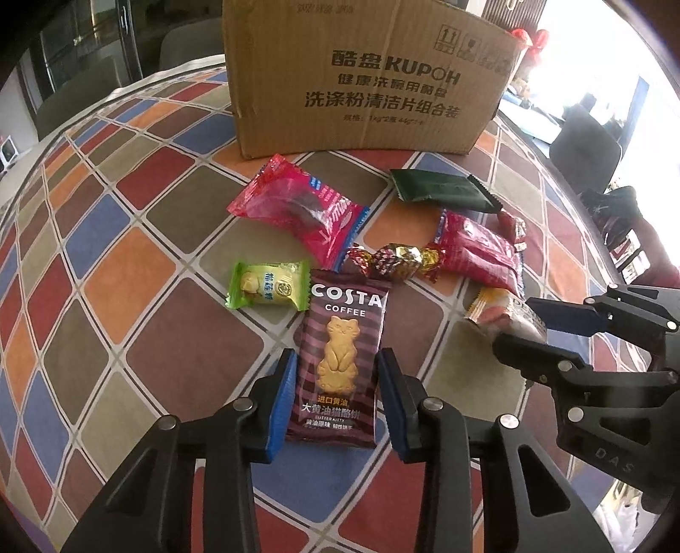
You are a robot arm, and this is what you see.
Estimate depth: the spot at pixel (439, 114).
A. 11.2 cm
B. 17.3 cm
B
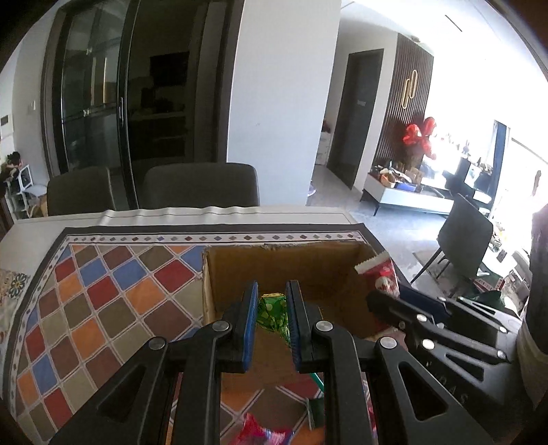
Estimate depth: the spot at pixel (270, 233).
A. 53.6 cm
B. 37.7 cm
A
